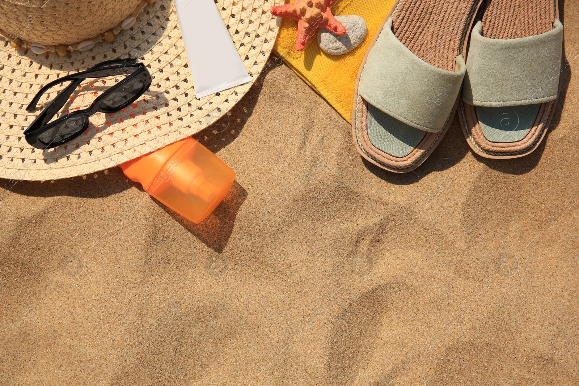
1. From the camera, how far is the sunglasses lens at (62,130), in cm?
I'd say 40.8 cm.
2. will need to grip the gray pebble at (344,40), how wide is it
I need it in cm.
It measures about 5.6 cm.
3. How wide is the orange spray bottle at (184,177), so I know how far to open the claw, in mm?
My estimate is 77 mm.
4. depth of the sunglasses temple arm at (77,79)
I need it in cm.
That's 40.5 cm.
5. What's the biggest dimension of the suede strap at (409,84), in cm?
Approximately 10.5 cm.
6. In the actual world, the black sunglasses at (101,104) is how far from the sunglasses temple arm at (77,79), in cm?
Looks like 3.2 cm.
